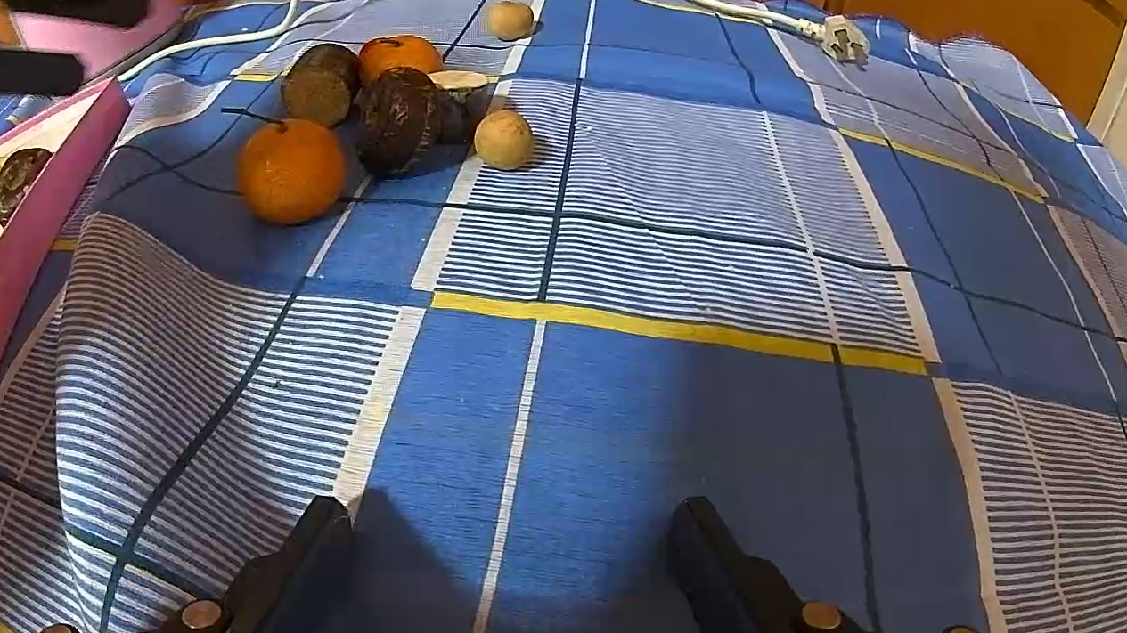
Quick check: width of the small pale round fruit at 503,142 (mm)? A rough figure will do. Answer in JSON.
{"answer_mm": 21}
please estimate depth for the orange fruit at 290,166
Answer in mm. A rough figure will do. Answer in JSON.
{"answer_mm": 166}
